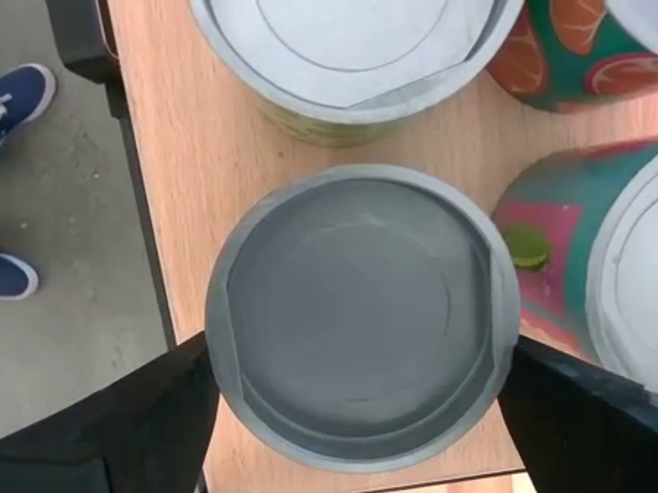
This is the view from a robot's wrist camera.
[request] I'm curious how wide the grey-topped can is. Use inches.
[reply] 2.5
